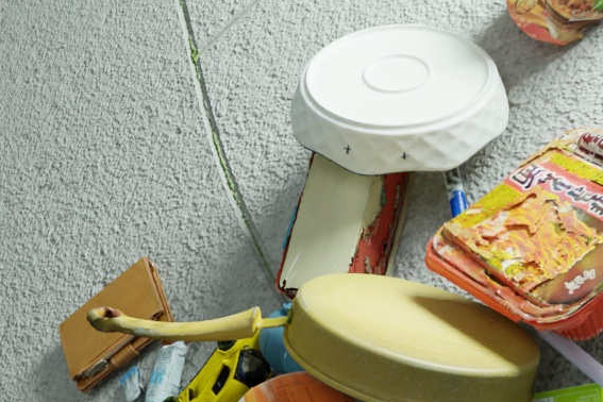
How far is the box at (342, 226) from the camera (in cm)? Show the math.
Edges: (322, 156), (289, 298)
Actual size ≈ 13.6 cm
Size in pixels = √((322 - 289)² + (298 - 156)²) = 146 px
Focal length ≈ 980 px
Depth = focal length × actual size / size in pixels = 980 × 13.6 / 146 = 91.3 cm
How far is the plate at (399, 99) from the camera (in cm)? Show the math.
Edges: (291, 101), (508, 101)
Actual size ≈ 20.0 cm
Size in pixels = 508 - 291 = 217 px
Depth = focal length × actual size / size in pixels = 980 × 20.0 / 217 = 90.3 cm
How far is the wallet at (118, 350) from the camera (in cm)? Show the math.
Edges: (66, 364), (162, 285)
Actual size ≈ 13.5 cm
Size in pixels = √((162 - 66)² + (364 - 285)²) = 124 px
Depth = focal length × actual size / size in pixels = 980 × 13.5 / 124 = 106.7 cm
